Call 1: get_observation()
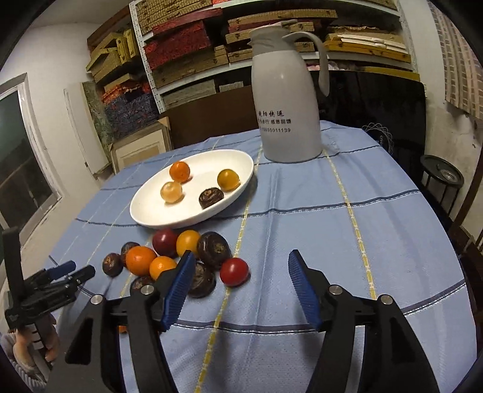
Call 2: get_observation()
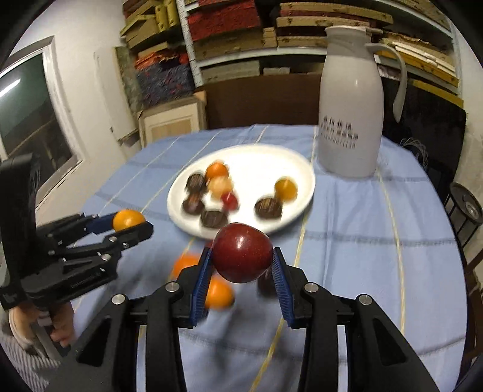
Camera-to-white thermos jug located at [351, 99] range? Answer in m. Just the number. 0.234
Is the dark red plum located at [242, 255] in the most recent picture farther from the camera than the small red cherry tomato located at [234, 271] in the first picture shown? no
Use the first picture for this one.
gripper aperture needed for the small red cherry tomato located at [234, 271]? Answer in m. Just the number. 0.032
